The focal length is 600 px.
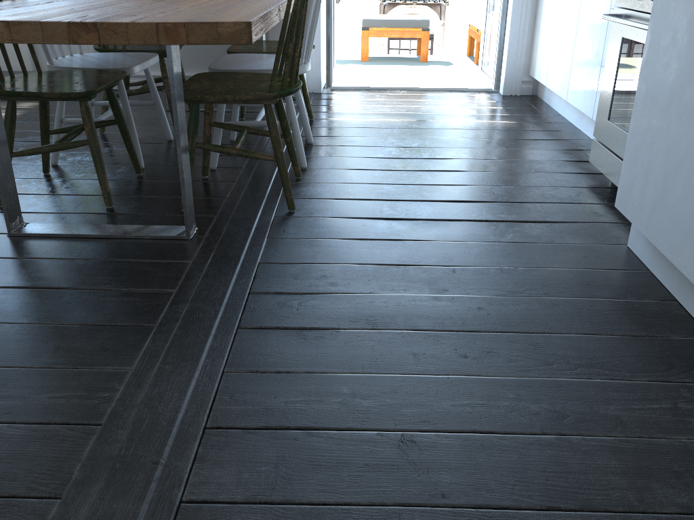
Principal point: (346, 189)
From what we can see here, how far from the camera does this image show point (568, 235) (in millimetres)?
2052

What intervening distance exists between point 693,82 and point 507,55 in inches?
103

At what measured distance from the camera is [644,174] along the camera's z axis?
173 cm

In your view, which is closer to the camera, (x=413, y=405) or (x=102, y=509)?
(x=102, y=509)

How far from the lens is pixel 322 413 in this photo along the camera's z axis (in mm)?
1241

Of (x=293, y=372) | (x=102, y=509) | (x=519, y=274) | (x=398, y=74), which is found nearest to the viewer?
(x=102, y=509)

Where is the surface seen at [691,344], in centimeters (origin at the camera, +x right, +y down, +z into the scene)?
(85, 39, 147)

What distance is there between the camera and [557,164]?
2748 mm

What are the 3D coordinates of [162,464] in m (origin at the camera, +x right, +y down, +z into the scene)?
(-0.34, 0.51, 1.11)

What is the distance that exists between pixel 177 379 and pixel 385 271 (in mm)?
706

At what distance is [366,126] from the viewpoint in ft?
10.9

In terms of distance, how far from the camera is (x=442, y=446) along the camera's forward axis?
116 cm

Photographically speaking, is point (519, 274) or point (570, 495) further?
point (519, 274)

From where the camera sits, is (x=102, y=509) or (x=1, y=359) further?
(x=1, y=359)

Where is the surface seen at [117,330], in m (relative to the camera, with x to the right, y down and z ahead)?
(-0.58, 0.36, 1.51)

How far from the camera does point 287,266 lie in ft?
5.99

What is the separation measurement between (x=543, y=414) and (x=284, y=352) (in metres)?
0.60

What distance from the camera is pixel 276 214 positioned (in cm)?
219

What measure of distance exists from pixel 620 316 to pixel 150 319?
4.06ft

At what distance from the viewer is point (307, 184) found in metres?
2.48

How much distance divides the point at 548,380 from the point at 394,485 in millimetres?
468

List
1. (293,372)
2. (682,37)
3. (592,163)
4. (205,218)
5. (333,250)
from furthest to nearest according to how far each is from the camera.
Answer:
(592,163) → (205,218) → (333,250) → (682,37) → (293,372)

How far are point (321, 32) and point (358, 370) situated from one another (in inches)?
119
